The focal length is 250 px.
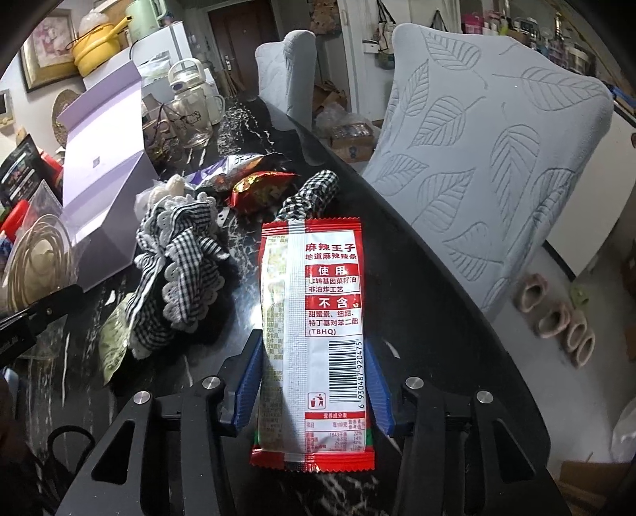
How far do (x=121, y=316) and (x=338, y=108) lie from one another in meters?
2.191

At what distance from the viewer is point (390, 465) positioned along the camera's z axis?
0.288 feet

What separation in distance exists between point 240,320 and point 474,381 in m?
0.149

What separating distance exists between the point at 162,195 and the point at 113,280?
132mm

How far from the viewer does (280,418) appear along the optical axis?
97 mm

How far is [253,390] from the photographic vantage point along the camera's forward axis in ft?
0.287

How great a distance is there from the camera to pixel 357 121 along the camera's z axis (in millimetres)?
1635

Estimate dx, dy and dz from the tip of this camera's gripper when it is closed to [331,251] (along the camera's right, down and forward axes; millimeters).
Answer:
(9, -47, 3)

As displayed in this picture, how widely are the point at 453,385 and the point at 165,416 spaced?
0.135m

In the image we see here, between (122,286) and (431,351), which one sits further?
(122,286)

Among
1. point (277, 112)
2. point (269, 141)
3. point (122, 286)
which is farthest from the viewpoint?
point (277, 112)

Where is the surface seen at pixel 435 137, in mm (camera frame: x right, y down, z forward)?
(216, -237, 348)

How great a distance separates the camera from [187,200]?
162 millimetres

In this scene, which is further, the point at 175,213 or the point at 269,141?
the point at 269,141

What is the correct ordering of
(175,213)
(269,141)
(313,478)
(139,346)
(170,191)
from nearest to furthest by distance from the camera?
(313,478) → (139,346) → (175,213) → (170,191) → (269,141)

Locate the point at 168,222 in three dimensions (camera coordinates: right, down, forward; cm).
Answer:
(-10.0, -3.3, 14.5)

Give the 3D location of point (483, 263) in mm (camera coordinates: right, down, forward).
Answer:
(263, -10, 312)

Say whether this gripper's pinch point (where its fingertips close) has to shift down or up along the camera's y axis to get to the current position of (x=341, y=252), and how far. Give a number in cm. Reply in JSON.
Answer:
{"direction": "up", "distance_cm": 4.6}

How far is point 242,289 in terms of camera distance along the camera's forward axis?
0.168 metres

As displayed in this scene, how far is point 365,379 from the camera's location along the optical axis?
10.1 cm

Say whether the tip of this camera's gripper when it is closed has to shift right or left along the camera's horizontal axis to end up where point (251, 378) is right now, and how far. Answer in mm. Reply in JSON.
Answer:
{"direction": "left", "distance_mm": 26}

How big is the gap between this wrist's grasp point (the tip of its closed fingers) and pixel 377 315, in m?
0.040

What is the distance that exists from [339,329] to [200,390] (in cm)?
6.8

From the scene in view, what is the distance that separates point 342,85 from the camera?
1.734m

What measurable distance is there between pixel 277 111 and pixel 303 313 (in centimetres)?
50.8

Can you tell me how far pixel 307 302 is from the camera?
12.0 cm
